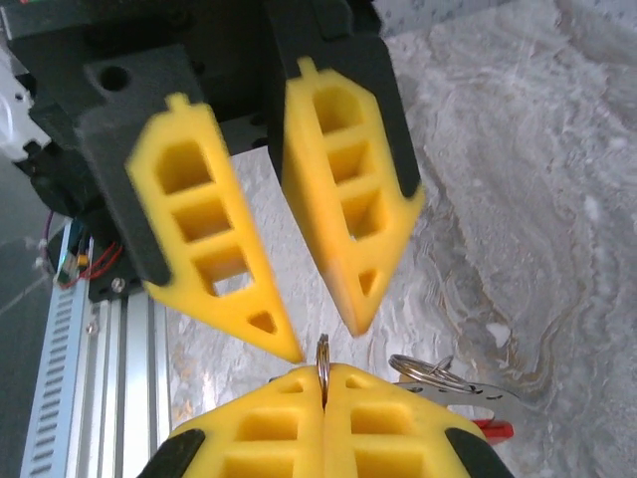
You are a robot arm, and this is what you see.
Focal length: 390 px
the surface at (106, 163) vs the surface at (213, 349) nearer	the surface at (106, 163)
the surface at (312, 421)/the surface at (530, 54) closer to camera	the surface at (312, 421)
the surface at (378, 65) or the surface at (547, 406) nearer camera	the surface at (378, 65)
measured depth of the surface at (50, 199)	0.373 meters
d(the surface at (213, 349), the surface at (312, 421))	0.322 meters
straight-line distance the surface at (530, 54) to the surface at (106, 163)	0.662 meters
